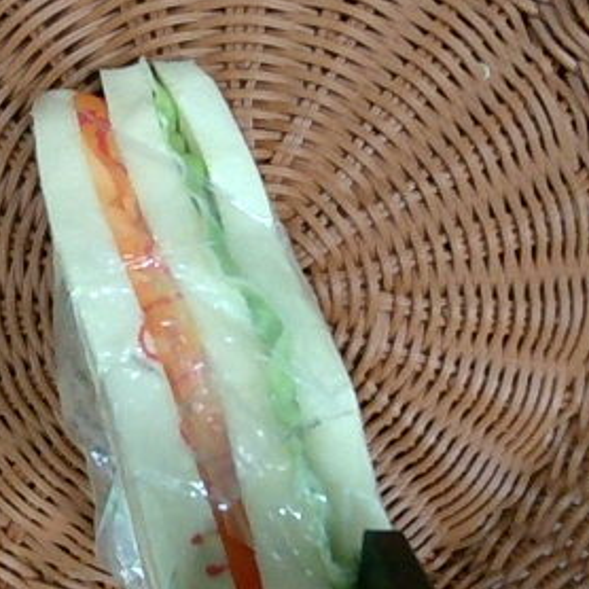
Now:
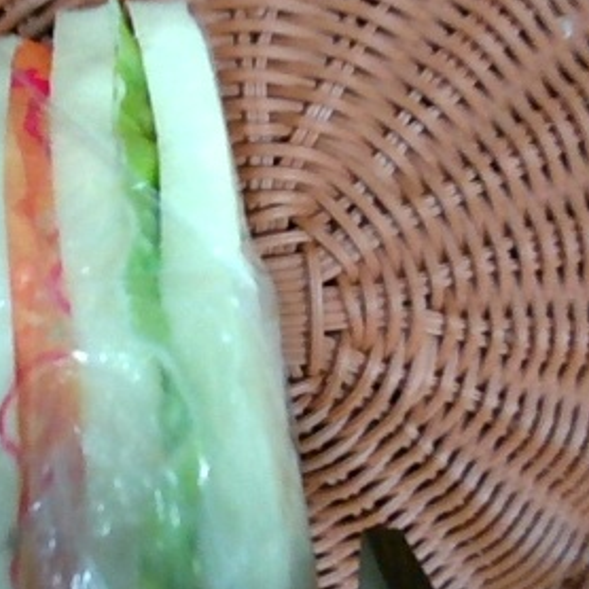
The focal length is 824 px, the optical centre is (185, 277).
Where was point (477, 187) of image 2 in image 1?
[417, 195]
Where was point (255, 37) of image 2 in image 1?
[243, 83]
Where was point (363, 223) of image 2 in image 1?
[329, 225]
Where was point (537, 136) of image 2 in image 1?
[463, 155]
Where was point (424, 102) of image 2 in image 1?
[374, 131]
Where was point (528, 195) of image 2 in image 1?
[458, 201]
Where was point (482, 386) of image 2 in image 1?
[425, 351]
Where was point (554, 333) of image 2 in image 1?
[481, 309]
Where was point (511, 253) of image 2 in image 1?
[445, 246]
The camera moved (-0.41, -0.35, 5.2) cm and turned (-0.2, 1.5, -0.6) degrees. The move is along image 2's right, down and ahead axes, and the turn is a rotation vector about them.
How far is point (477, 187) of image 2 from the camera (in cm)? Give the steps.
Match in image 1: (417, 195)
Lens distortion: small
Without the rotation = (417, 195) rotated by (0.2, -1.5, 0.6) degrees = (395, 195)
Shift in x = 395 - 477 = -82 px
Pixels from centre = 395 - 185 = 210 px
Depth = (focal length * move right - pixels from centre * move ahead) / shift = (824 * (-0.41) - 210 * 5.2) / (-82) = (-337.84 - 1092) / (-82) = -1429.84 / (-82) = 17.4 cm
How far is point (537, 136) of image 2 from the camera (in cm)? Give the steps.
Match in image 1: (463, 155)
Lens distortion: small
Without the rotation = (463, 155) rotated by (0.2, -1.5, 0.6) degrees = (441, 156)
Shift in x = 441 - 537 = -96 px
Pixels from centre = 441 - 185 = 256 px
Depth = (focal length * move right - pixels from centre * move ahead) / shift = (824 * (-0.41) - 256 * 5.2) / (-96) = (-337.84 - 1331.2) / (-96) = -1669.04 / (-96) = 17.4 cm
